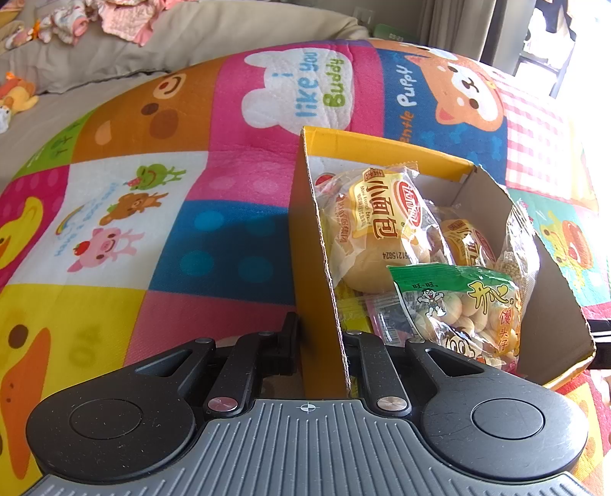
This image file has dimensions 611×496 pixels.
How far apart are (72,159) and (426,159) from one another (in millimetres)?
391

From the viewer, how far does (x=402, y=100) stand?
302mm

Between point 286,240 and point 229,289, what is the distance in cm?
5.6

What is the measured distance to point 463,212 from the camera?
21.4 cm

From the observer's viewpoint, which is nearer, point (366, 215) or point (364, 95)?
point (366, 215)

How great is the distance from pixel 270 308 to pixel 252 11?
0.937 m

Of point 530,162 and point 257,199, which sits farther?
point 530,162

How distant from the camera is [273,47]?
1.015 ft

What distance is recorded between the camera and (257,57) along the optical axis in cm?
29.3

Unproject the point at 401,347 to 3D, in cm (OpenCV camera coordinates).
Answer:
(3.3, 3.4, 9.1)

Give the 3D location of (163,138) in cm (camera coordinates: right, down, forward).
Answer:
(-15.8, -12.2, 27.6)

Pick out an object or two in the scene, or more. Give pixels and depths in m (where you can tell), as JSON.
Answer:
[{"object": "beige sofa", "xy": [191, 37], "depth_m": 0.687}, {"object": "green-topped snack bag", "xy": [463, 305], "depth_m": 0.113}, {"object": "yellow cardboard box", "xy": [310, 244]}]

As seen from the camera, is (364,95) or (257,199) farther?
(364,95)

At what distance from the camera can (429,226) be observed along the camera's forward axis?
149mm

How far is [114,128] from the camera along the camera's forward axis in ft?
0.872

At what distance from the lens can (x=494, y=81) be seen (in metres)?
0.325

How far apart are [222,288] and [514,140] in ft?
1.416

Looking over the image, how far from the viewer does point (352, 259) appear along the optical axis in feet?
0.453
